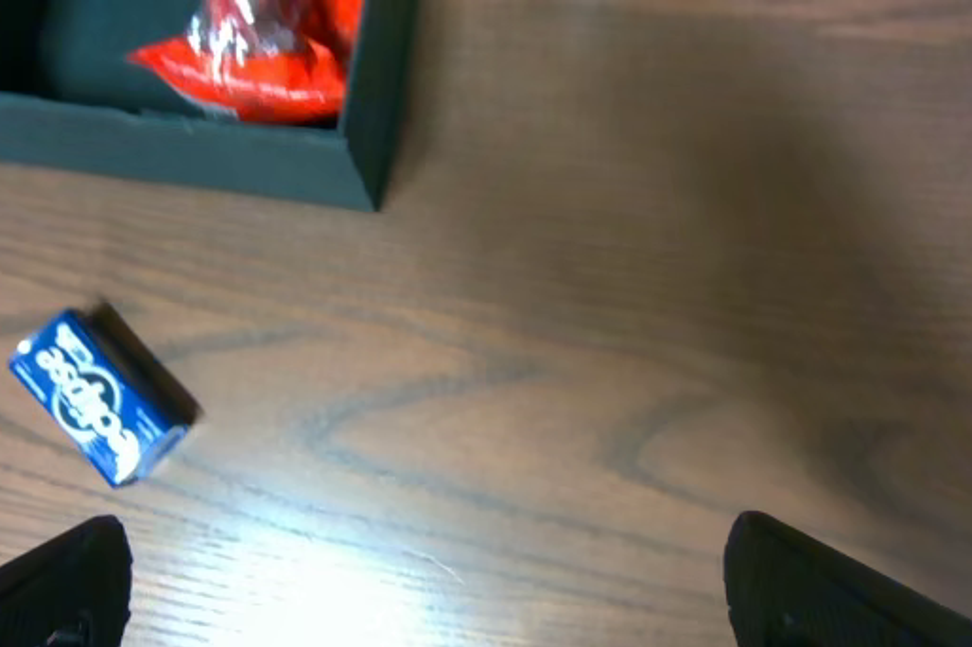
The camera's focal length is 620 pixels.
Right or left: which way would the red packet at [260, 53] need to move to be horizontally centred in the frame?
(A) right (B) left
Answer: A
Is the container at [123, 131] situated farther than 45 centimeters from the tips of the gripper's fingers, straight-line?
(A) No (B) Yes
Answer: A
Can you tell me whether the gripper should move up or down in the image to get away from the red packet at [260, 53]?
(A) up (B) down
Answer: B
